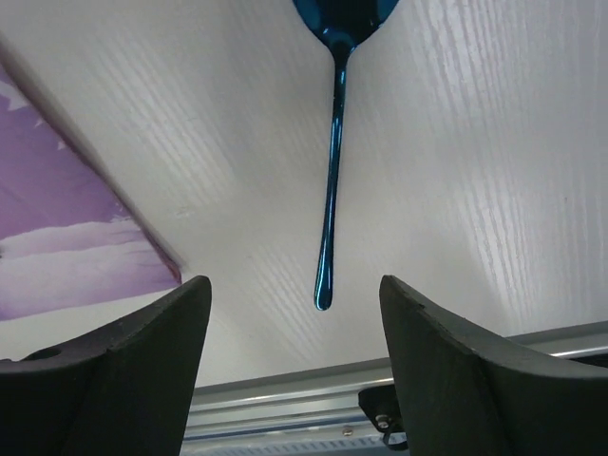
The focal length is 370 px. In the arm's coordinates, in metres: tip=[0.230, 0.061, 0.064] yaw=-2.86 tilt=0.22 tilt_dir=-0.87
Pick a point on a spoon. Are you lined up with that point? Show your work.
Spoon: at (332, 189)
Going straight down, the gripper lands at: (304, 207)
Offset right in the image ≈ 0.012 m
Offset up in the image ≈ 0.013 m
Image right, in the arm's axes = (cos(yaw), sin(yaw)) = (cos(-2.86), sin(-2.86)) = (-0.961, -0.278)
Image up, in the arm's axes = (-sin(yaw), cos(yaw)) = (0.278, -0.961)
Move = offset right · image right + offset up · image up = 0.012 · (-0.961, -0.278) + 0.013 · (0.278, -0.961) = (-0.008, -0.016) m
New position = tip + move = (0.230, 0.061) + (-0.008, -0.016) = (0.222, 0.045) m
Length of the move = √((-0.008)² + (-0.016)²) = 0.018 m
Lined up (within 0.02 m)? 0.018 < 0.02, so yes
